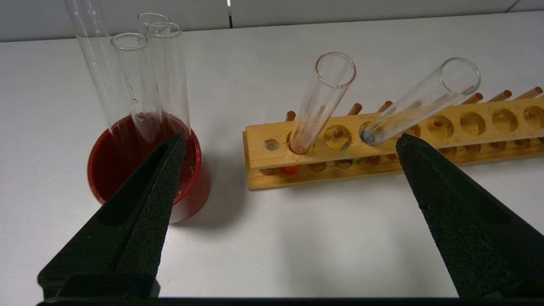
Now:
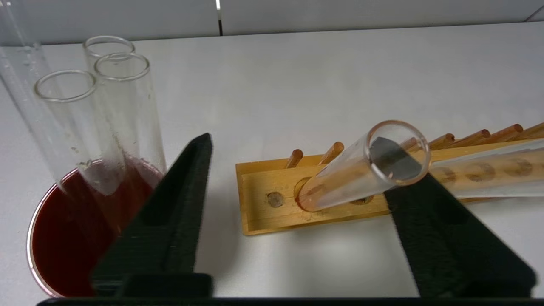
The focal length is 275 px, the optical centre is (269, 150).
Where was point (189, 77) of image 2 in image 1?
[204, 63]
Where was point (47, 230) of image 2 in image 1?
[100, 165]
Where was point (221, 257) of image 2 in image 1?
[230, 207]
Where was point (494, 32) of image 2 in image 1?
[477, 23]
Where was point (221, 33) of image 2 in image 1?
[231, 26]
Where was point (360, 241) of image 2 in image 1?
[348, 198]
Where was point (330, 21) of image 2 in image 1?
[327, 14]
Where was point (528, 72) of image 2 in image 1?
[506, 58]
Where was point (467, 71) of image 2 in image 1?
[450, 57]
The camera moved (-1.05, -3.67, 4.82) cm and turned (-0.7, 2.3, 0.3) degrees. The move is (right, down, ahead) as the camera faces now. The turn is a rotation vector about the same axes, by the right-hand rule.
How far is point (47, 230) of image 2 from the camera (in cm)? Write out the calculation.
Match in image 1: (100, 165)
Lens distortion: small
Without the rotation = (100, 165) rotated by (0.7, -2.3, -0.3) degrees = (85, 163)
Parallax in y = 163 - 230 = -67 px
Pixels from centre = 163 - 150 = 13 px
Depth = (focal length * move down - pixels from centre * move ahead) / parallax = (275 * (-3.67) - 13 * 4.82) / (-67) = (-1009.25 - 62.66) / (-67) = -1071.91 / (-67) = 16.0 cm
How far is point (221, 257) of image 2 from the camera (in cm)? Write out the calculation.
Match in image 1: (230, 207)
Lens distortion: small
Without the rotation = (230, 207) rotated by (0.7, -2.3, -0.3) degrees = (219, 204)
Parallax in y = 204 - 257 = -53 px
Pixels from centre = 204 - 150 = 54 px
Depth = (focal length * move down - pixels from centre * move ahead) / parallax = (275 * (-3.67) - 54 * 4.82) / (-53) = (-1009.25 - 260.28) / (-53) = -1269.53 / (-53) = 24.0 cm
